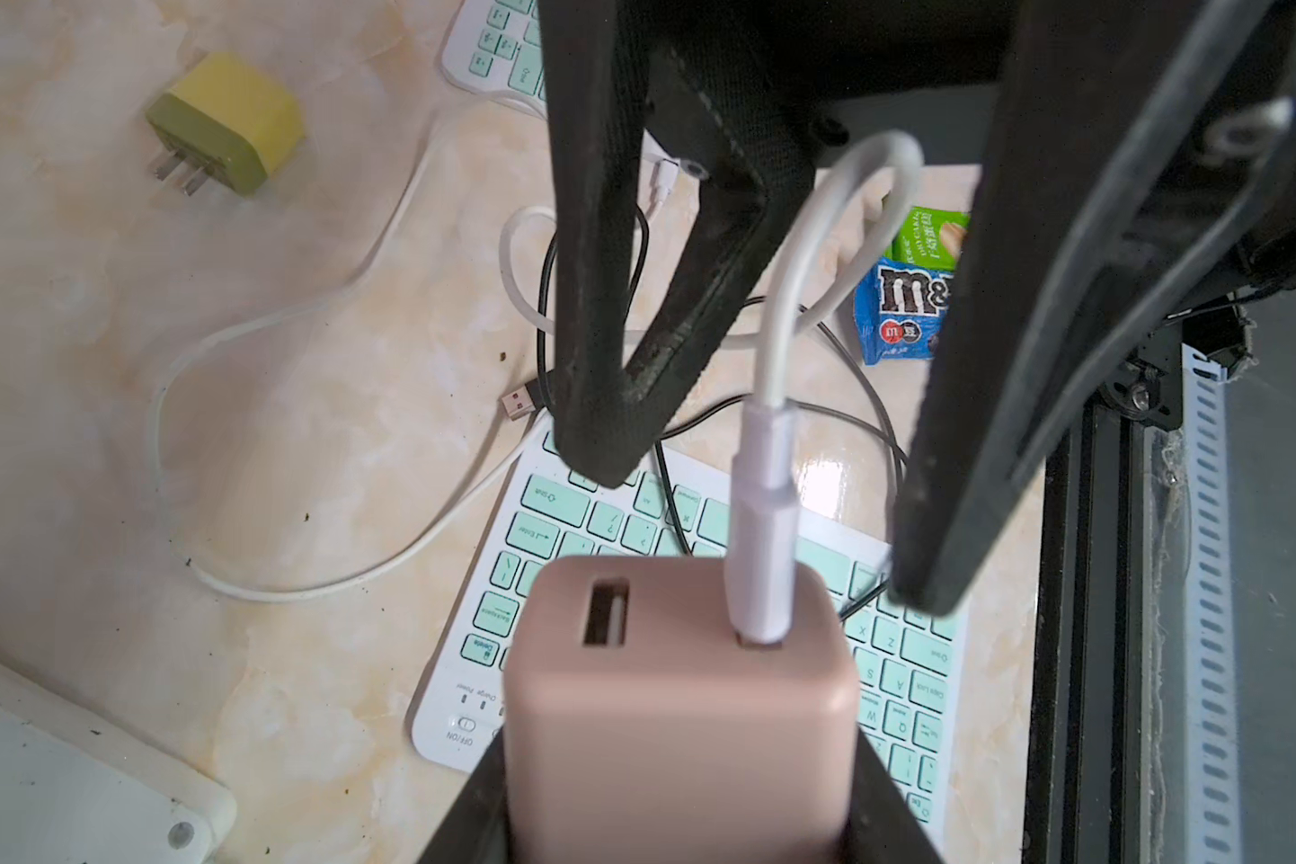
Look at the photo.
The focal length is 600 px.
> From the small yellow plug, which vertical direction in the image leads to the pink charger block near column 674, row 670? Select up or down.
1: up 2: down
2
> Which direction, right or left, would a robot push the small yellow plug to get it to the pink charger block near column 674, row 670?
1: left 2: right
2
> To end up at the small yellow plug, does the pink charger block near column 674, row 670 have to move farther from the camera or closer to it?
1: closer 2: farther
2
> Is the small yellow plug narrow enough to grasp if the fingers open to 80 mm?
1: Yes 2: No
1
